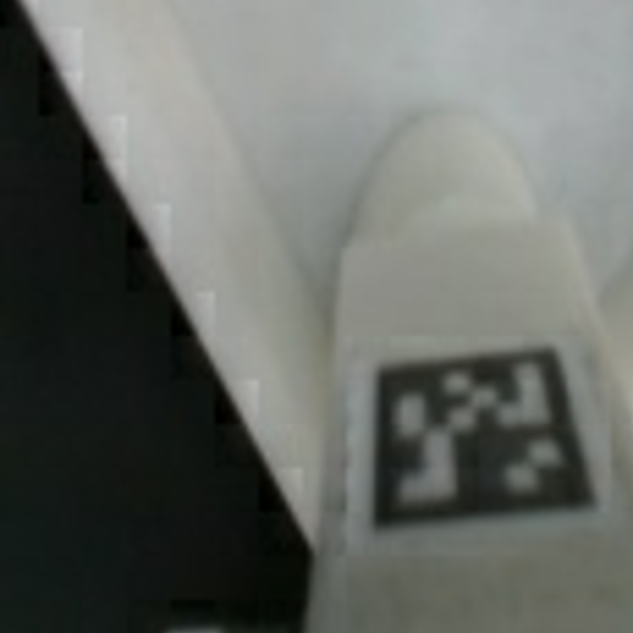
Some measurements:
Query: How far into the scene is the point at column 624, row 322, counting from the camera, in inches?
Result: Roughly 5 in
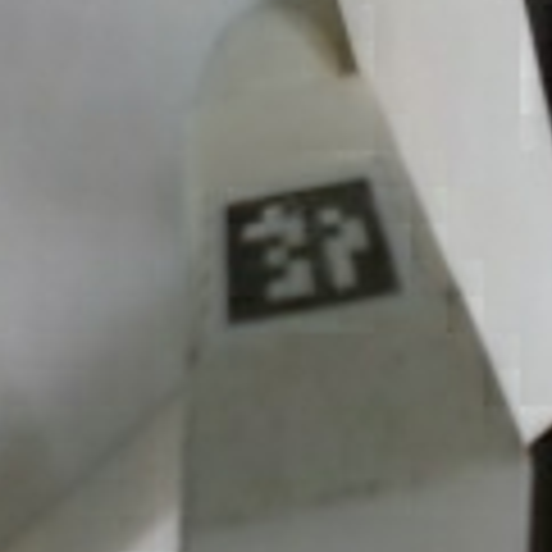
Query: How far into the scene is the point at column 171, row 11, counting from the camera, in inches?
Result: Roughly 6 in
